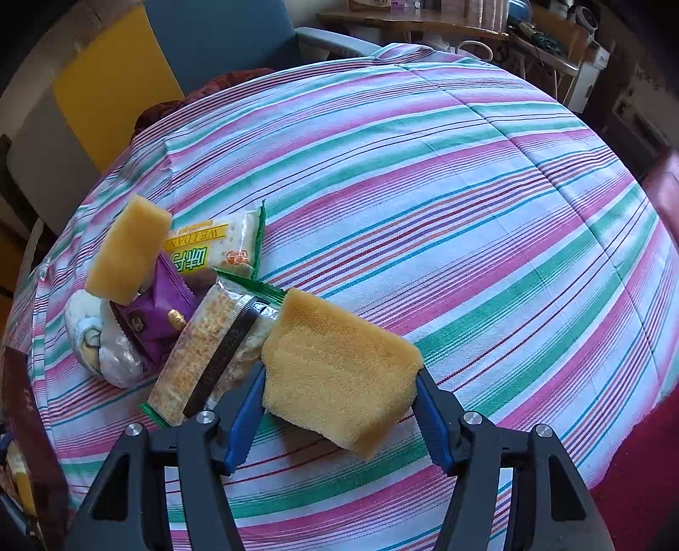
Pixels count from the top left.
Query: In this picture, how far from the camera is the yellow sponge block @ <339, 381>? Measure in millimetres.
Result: 101
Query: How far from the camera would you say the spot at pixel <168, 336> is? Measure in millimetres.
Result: 135
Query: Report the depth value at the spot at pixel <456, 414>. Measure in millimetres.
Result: 78
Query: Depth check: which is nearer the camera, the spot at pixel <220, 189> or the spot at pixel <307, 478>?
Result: spot at pixel <307, 478>
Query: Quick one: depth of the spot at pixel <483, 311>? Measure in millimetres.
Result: 136
